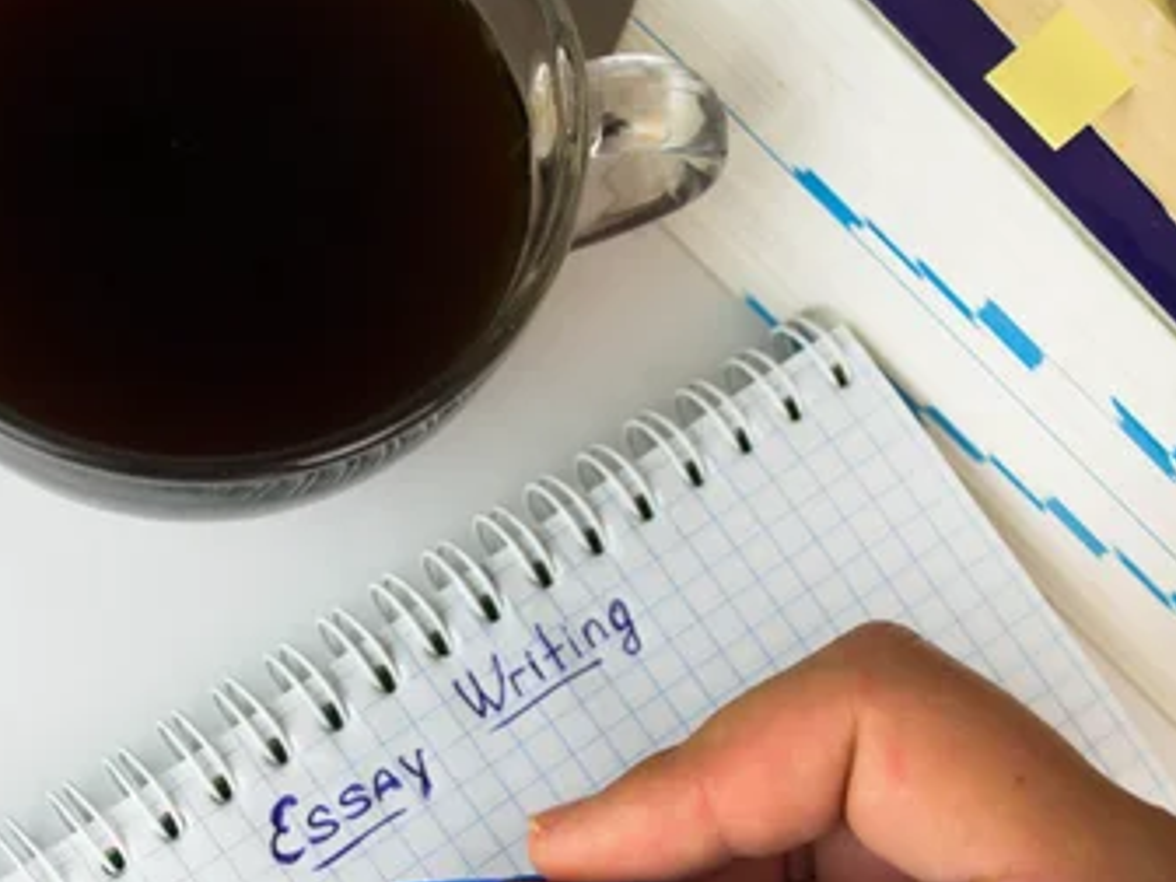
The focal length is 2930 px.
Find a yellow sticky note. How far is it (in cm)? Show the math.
Pixel: (1062, 78)
Endpoints: (992, 89), (1125, 68)
Size in pixels = sqrt((1125 - 992)^2 + (89 - 68)^2) = 135 px
Physical size ≈ 1.3 cm
Distance = focal length * physical size / size in pixels = 2930 * 1.3 / 135 = 28.2 cm
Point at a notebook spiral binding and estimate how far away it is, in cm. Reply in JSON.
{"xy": [397, 617], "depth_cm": 31.2}
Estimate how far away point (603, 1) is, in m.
0.327
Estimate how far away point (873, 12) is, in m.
0.280
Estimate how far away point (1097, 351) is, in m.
0.293
